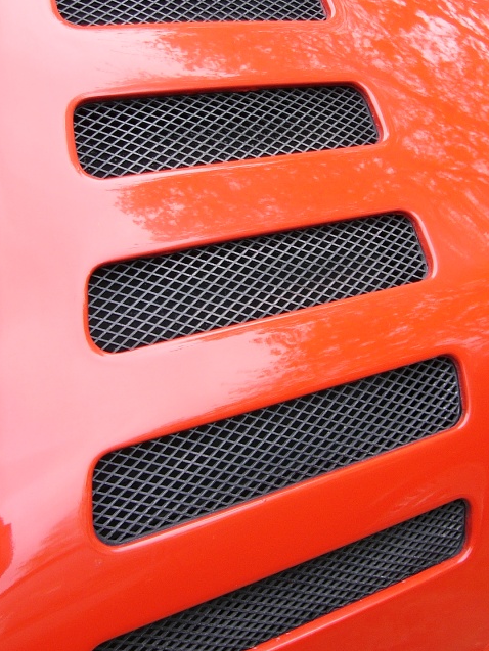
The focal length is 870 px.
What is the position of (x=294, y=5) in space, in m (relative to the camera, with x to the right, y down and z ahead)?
(0.07, -0.43, 1.14)

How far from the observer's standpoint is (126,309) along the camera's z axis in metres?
0.91

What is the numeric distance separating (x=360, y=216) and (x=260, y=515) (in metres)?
0.37

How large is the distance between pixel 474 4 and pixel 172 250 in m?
0.67

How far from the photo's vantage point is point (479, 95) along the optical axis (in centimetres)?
117

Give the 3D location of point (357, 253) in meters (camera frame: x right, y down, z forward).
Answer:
(0.13, -0.09, 1.03)

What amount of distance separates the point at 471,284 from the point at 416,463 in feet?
0.75

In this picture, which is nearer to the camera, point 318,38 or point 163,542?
point 163,542

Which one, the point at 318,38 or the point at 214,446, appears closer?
the point at 214,446

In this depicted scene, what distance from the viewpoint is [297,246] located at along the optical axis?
1.00 m

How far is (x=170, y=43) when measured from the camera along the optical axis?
1.02 meters

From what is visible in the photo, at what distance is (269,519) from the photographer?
92cm

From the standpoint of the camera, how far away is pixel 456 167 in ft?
3.63

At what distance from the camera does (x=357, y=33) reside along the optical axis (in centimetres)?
114

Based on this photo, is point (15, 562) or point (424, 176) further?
point (424, 176)

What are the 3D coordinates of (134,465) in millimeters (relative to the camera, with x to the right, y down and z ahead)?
(-109, 138, 882)

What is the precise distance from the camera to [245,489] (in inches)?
36.5

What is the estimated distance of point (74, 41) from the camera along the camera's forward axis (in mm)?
960

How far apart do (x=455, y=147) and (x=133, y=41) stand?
0.43 metres

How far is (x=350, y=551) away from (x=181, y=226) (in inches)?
16.3

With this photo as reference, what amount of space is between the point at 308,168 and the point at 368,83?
17 centimetres
